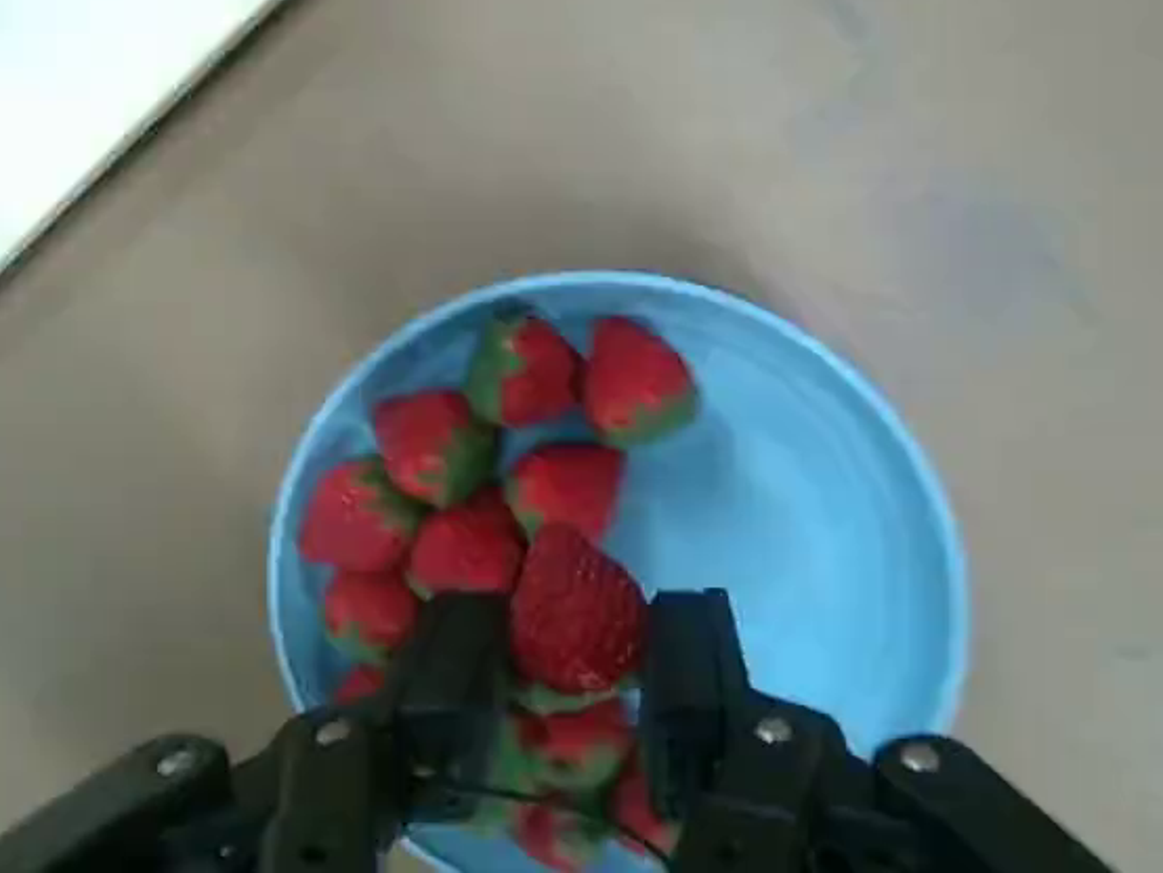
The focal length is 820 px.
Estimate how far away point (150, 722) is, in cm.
28.0
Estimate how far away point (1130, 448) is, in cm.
23.2
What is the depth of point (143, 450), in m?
0.261
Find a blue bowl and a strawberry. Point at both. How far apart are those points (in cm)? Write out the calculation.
Blue bowl: at (798, 500), depth ≈ 23.9 cm
Strawberry: at (639, 380), depth ≈ 21.1 cm
Difference across the image ≈ 5.9 cm
Depth difference = 23.9 - 21.1 = 2.8 cm
Total distance = sqrt(difference across the image^2 + depth difference^2) = sqrt(5.9^2 + 2.8^2) = 6.5 cm
